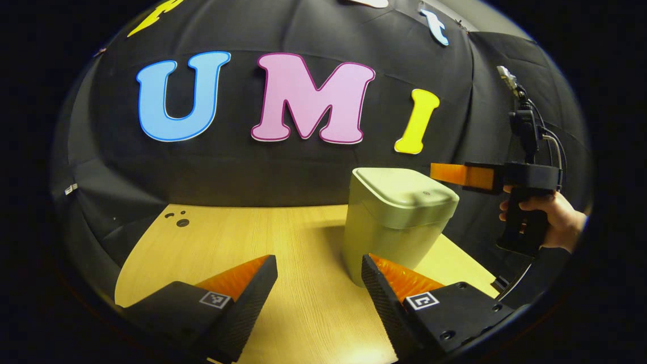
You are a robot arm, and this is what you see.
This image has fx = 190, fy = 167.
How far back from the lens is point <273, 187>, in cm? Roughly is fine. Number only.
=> 61
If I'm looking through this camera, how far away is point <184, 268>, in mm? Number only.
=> 323
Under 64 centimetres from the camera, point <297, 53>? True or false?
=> true
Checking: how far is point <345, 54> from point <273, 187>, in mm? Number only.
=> 555
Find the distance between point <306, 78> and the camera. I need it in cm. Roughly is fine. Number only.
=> 43
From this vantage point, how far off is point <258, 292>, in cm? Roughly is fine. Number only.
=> 9
